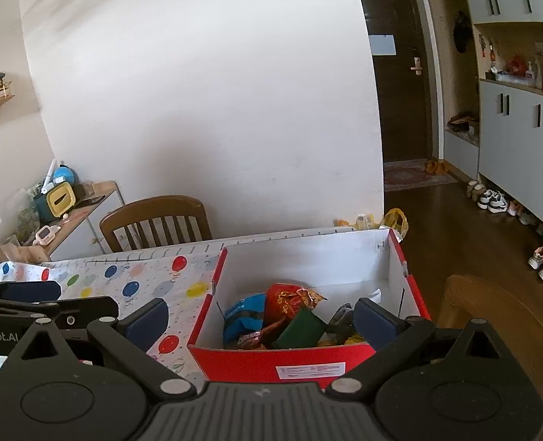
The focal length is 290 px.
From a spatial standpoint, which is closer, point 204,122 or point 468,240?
point 204,122

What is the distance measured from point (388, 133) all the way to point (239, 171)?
2.012 meters

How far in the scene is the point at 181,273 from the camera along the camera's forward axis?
0.617 meters

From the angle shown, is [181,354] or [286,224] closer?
[181,354]

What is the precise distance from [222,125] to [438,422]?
1.258 metres

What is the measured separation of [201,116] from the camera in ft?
3.838

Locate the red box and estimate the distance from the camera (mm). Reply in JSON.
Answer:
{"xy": [303, 368], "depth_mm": 297}

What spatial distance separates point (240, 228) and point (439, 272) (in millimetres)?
1147

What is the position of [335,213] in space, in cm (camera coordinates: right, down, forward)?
(31.1, -3.4, 138.8)

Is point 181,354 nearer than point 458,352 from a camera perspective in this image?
No

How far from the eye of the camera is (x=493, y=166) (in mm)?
1767

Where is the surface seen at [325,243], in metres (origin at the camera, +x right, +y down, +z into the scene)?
(0.087, 0.037, 0.462)

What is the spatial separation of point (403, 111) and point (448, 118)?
479mm

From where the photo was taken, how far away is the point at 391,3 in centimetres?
203.5

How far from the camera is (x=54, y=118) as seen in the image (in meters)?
1.132

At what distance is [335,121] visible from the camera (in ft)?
3.848

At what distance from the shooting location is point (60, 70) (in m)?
1.013

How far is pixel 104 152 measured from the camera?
1.238 metres
